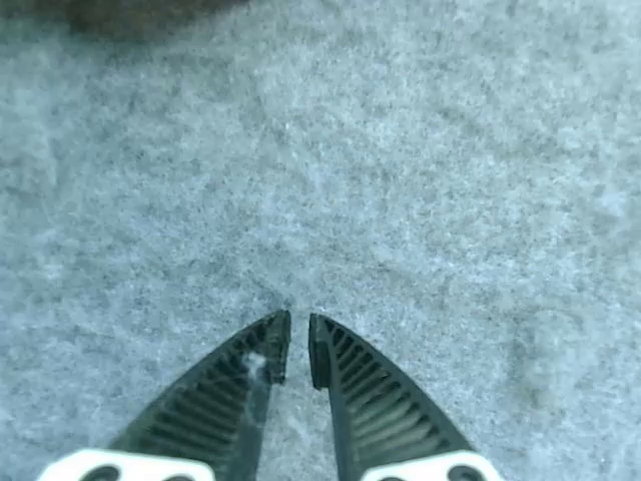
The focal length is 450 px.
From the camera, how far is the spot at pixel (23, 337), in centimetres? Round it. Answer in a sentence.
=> Seen from the camera, the spot at pixel (23, 337) lies at a depth of 13 centimetres.
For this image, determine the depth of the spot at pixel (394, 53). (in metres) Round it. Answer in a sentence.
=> The spot at pixel (394, 53) has a depth from the camera of 0.15 metres.
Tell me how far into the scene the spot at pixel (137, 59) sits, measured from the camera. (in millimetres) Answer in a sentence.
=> In this image, the depth of the spot at pixel (137, 59) is roughly 139 millimetres.
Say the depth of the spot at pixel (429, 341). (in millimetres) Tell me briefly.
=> The depth of the spot at pixel (429, 341) is 134 millimetres.
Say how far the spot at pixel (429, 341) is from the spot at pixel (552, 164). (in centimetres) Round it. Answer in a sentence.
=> As the crow flies, the spot at pixel (429, 341) to the spot at pixel (552, 164) is 7 centimetres.
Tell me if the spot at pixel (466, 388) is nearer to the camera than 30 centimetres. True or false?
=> true
